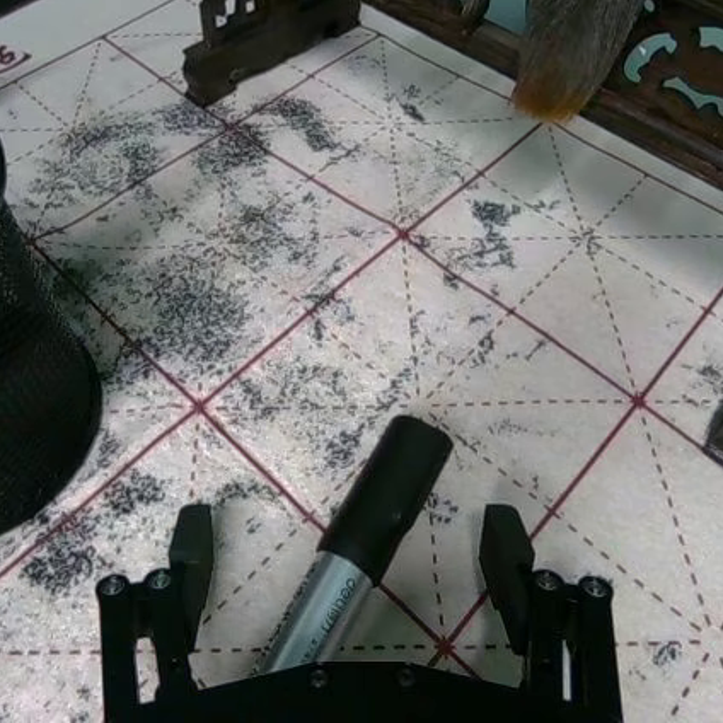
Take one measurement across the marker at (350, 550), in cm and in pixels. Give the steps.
True size ~ 1.8 cm
Endpoints: (323, 535), (385, 570)
Size in the image = sqrt((385 - 323)**2 + (570 - 535)**2) = 71 px
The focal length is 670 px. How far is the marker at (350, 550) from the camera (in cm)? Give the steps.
Depth = focal length * true size / size in the image = 670 * 1.8 / 71 = 17.0 cm
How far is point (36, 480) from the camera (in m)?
0.19
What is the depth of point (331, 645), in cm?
16.4
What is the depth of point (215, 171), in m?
0.28
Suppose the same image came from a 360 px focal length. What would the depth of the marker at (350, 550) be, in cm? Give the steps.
Depth = focal length * true size / size in the image = 360 * 1.8 / 71 = 9.1 cm
